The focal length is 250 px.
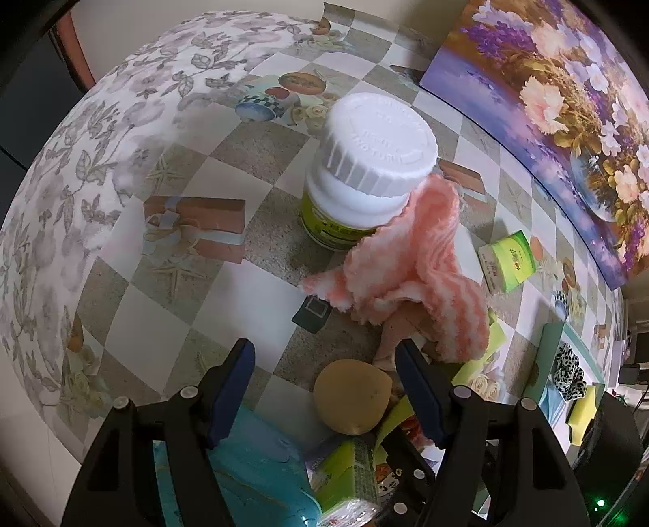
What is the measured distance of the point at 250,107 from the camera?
0.637ft

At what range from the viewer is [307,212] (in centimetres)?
14.7

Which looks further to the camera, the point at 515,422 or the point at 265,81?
the point at 265,81

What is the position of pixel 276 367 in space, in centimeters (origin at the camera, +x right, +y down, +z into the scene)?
(-3.2, 6.2, 16.2)

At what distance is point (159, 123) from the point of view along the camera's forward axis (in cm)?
17.8

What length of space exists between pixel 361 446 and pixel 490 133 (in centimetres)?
38.1

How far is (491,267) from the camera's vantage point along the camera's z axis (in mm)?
188

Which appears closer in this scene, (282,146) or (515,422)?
(515,422)

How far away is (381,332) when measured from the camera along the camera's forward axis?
0.577 ft

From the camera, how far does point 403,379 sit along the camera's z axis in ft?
0.335

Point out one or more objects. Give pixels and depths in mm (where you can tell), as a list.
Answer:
- tabletop (195,227): 169 mm
- white-capped bottle (365,170): 84 mm
- floral painting (568,110)
- small green box (509,262): 179 mm

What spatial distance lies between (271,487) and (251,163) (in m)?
0.214

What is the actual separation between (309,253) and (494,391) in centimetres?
21.8

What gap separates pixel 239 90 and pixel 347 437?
33.3 centimetres

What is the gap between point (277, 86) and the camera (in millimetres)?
203

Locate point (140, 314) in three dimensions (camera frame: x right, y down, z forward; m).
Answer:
(-0.139, 0.027, 0.151)

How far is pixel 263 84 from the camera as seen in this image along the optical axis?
20.2cm

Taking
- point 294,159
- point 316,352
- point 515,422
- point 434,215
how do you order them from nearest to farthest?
point 515,422 < point 434,215 < point 316,352 < point 294,159
